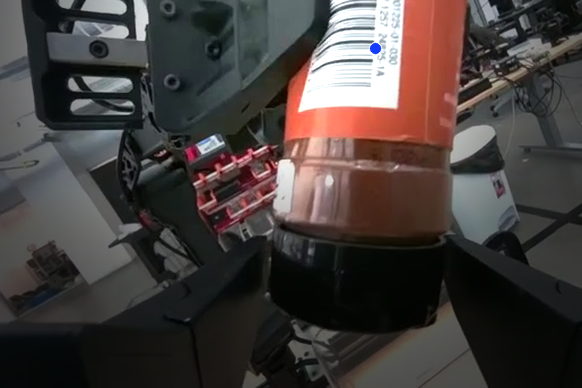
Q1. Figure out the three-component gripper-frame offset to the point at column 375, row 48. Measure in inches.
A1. 0.1 in right, 2.2 in up and 0.1 in back in the hand's frame.

